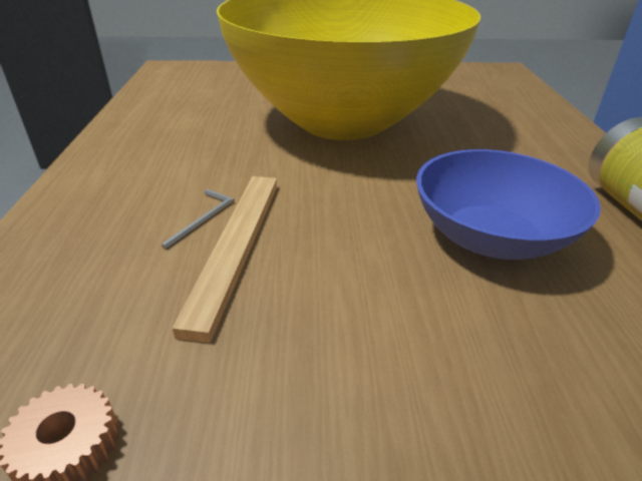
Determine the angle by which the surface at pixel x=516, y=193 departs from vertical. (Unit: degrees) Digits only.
44
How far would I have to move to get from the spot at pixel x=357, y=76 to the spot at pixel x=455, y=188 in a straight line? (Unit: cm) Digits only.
11.6
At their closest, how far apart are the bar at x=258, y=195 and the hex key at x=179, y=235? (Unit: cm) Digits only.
0.7
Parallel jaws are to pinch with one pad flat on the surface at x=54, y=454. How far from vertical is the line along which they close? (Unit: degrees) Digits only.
0
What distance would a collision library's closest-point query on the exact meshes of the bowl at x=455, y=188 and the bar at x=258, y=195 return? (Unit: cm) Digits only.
11.4
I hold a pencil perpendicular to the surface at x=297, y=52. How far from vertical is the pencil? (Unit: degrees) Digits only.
83
